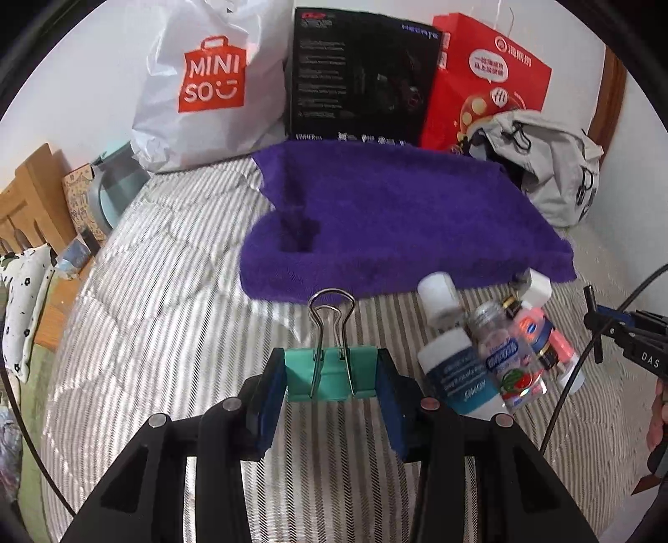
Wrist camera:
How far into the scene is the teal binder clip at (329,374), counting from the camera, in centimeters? Around 10.9 cm.
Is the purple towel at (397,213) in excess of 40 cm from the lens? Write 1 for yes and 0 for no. 0
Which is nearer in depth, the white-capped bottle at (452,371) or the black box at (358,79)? The white-capped bottle.
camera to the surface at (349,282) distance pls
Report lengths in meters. Around 0.174 m.
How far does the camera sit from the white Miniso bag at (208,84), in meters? Around 0.204 m.
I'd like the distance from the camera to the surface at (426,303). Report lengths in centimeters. Around 17.3 cm.
